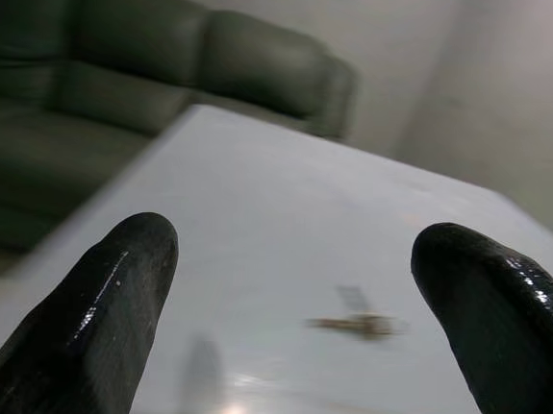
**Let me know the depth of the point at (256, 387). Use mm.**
227

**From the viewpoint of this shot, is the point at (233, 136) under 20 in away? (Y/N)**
N.

